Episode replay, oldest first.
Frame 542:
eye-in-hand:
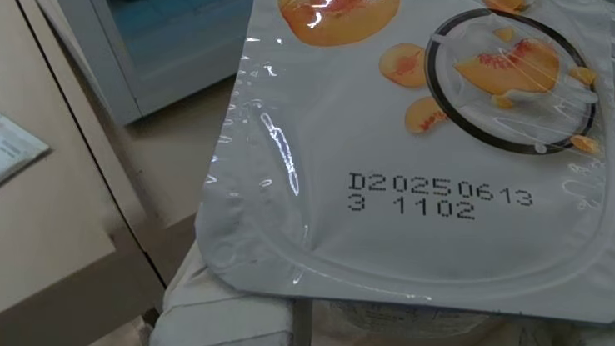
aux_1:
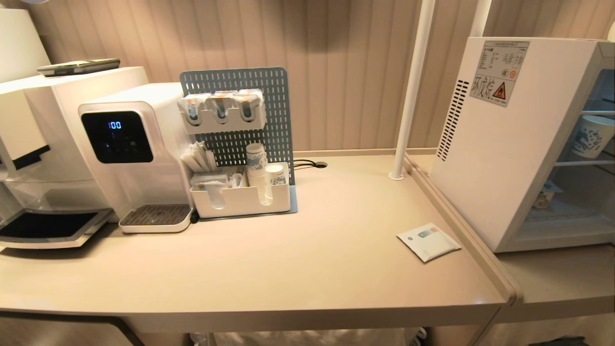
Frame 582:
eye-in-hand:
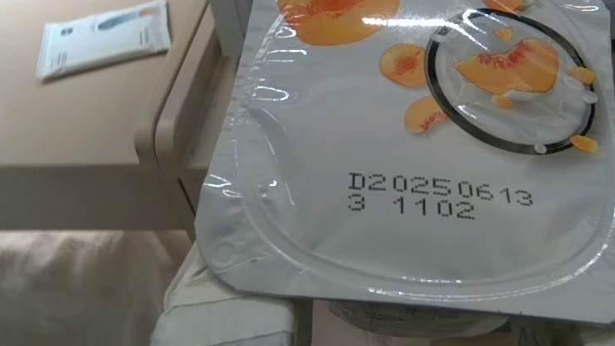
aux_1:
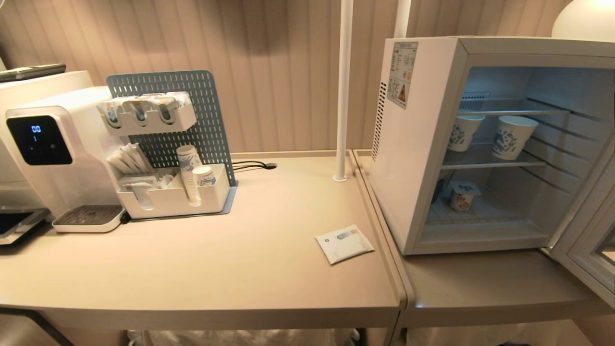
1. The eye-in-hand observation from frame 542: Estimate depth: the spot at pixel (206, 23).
51.8 cm
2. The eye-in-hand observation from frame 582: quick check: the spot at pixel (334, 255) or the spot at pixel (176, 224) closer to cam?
the spot at pixel (334, 255)
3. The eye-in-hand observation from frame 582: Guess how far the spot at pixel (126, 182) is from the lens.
44.6 cm
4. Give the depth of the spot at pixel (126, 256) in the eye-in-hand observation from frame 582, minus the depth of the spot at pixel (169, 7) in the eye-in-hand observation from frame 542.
20.5 cm
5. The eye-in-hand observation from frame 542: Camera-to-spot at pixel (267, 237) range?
8.4 cm
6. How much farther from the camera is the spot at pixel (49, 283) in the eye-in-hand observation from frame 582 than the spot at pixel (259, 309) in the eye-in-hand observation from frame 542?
71.4 cm
